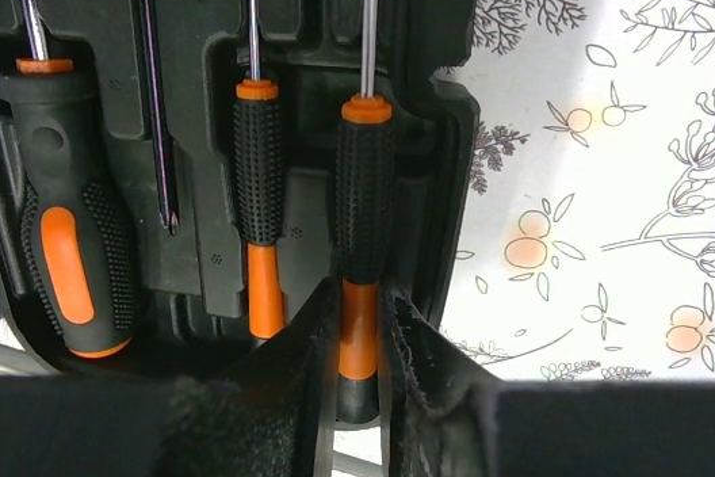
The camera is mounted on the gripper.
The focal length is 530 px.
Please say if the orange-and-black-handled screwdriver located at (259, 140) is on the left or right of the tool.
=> left
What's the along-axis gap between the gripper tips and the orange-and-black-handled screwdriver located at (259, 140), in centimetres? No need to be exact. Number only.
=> 2
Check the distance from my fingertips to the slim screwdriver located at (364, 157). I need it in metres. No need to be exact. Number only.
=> 0.05
